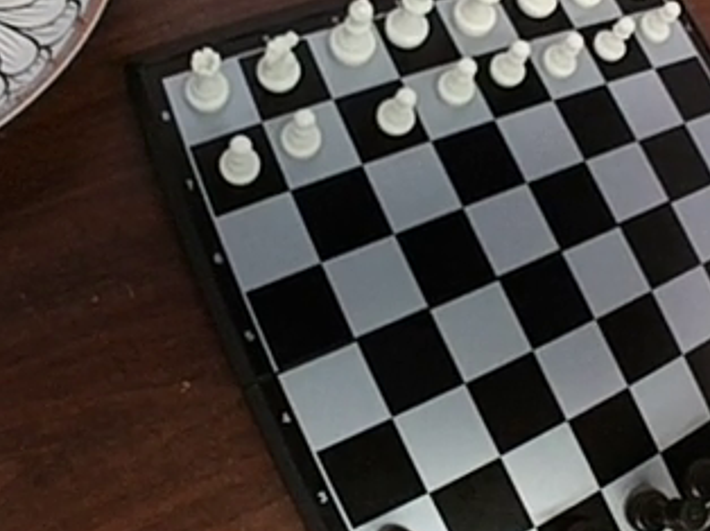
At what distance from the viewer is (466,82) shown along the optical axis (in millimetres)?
313

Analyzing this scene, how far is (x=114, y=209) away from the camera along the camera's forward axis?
0.30m

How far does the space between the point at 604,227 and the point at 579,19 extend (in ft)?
0.35

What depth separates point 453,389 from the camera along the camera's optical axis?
0.29 metres

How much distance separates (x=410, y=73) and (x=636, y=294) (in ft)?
0.45

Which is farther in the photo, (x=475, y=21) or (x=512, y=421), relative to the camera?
(x=475, y=21)

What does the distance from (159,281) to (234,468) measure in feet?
0.26

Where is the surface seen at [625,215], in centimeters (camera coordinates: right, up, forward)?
(11.8, 2.1, 31.9)

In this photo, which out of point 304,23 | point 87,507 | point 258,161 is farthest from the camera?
point 304,23

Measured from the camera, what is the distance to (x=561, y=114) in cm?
32.8

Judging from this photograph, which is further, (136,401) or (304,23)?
(304,23)

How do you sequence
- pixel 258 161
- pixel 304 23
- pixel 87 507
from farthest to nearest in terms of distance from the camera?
pixel 304 23 → pixel 258 161 → pixel 87 507

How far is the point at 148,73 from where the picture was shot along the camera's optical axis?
1.002ft

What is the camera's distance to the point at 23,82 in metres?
0.29

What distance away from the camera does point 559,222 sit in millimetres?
313

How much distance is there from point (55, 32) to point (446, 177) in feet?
0.59

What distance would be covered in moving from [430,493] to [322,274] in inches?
3.64

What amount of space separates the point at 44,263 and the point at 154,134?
0.07 metres

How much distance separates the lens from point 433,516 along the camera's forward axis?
0.900 feet

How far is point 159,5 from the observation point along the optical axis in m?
0.33

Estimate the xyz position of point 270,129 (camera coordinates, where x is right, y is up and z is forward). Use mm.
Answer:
(-35, 54, 305)

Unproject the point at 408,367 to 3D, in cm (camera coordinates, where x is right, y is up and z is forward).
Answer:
(2.0, -3.9, 28.8)

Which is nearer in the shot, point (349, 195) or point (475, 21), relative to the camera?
point (349, 195)
